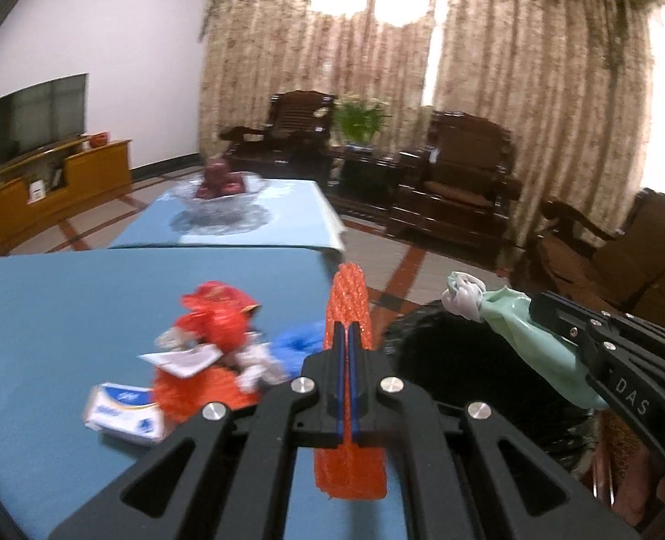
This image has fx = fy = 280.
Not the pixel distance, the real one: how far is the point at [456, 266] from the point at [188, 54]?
about 4.07 m

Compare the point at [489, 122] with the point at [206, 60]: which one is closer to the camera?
the point at [489, 122]

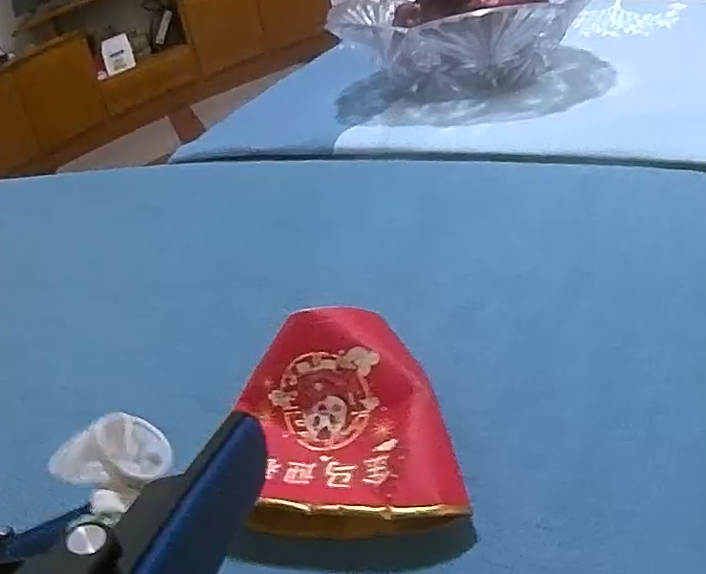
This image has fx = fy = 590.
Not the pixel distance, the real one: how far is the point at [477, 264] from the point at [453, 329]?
about 0.05 m

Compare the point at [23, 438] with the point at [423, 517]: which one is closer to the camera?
the point at [423, 517]

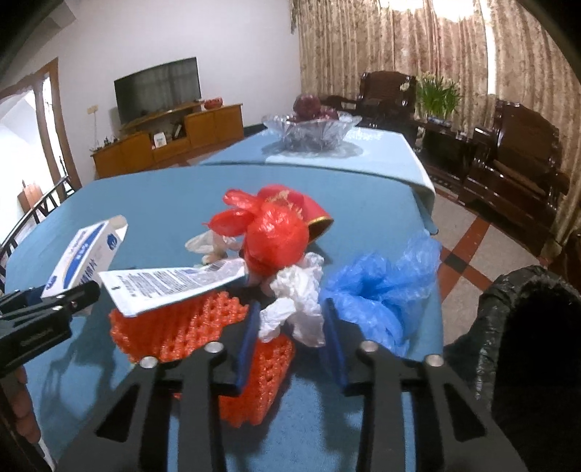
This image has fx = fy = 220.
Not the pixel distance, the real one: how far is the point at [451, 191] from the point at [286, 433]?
about 1.97 m

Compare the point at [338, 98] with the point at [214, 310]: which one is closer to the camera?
the point at [214, 310]

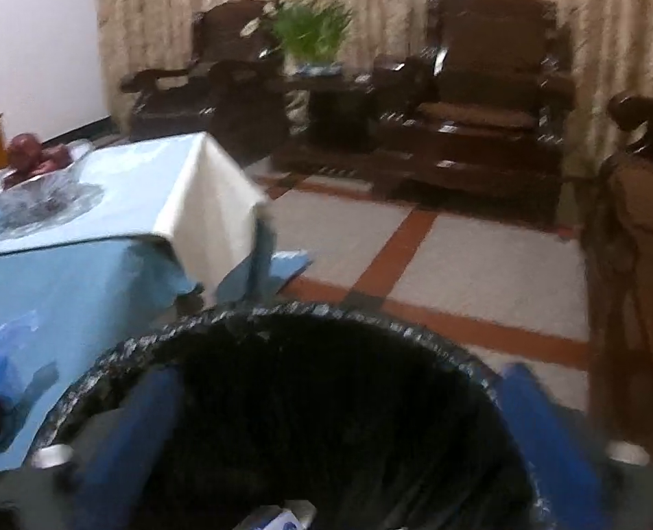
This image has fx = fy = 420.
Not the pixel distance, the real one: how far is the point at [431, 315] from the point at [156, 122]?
about 1.88 m

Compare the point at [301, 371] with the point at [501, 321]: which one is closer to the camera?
the point at [301, 371]

